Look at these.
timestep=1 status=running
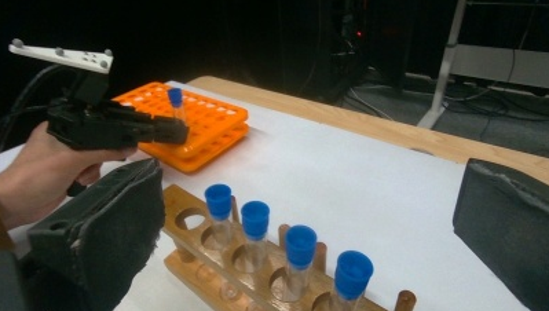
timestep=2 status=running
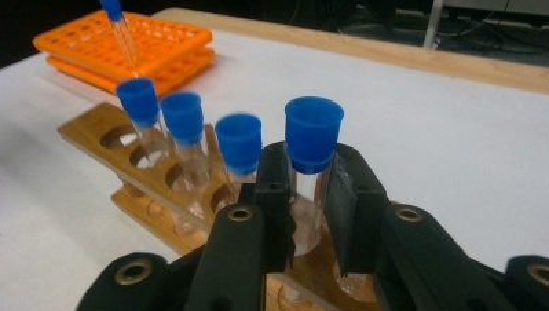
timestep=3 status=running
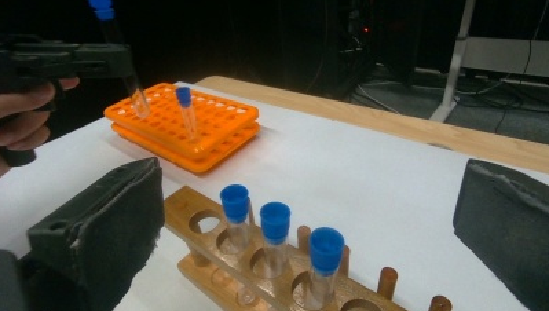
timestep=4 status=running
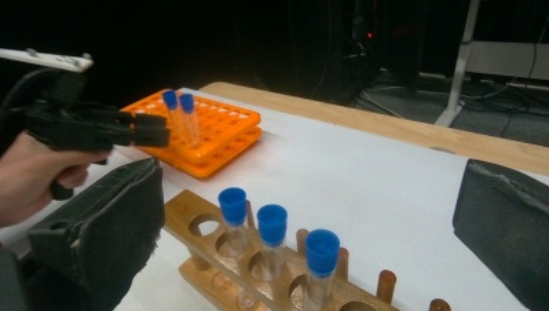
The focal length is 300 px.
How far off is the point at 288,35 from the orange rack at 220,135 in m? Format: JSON {"value_m": 1.35}
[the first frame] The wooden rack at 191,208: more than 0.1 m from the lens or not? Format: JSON {"value": true}
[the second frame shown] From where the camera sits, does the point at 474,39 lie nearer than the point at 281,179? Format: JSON {"value": false}
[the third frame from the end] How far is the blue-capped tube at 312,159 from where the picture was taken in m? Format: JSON {"value_m": 0.07}
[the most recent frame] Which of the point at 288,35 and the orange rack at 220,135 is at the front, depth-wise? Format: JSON {"value": "orange rack at 220,135"}
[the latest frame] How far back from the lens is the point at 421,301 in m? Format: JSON {"value_m": 0.23}
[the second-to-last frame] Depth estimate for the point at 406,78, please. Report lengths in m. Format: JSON {"value_m": 1.61}
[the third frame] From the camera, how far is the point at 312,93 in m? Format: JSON {"value_m": 1.71}
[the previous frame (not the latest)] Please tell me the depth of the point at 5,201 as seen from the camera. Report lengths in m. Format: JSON {"value_m": 0.40}
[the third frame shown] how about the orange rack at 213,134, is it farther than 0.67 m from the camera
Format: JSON {"value": false}
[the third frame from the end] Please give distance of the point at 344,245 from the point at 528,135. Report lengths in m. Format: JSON {"value_m": 0.27}
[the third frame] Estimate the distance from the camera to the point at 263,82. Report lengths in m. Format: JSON {"value_m": 1.79}
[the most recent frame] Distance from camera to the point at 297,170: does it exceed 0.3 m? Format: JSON {"value": true}
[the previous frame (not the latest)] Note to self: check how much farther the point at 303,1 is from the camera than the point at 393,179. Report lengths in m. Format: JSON {"value_m": 1.10}
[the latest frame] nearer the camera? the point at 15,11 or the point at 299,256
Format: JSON {"value": "point at 299,256"}
